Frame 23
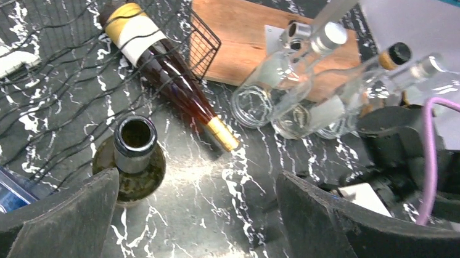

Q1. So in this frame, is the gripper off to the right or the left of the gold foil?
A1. right

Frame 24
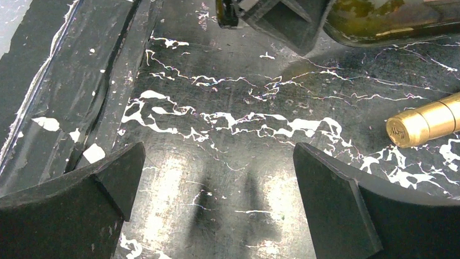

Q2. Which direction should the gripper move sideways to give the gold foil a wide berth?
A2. left

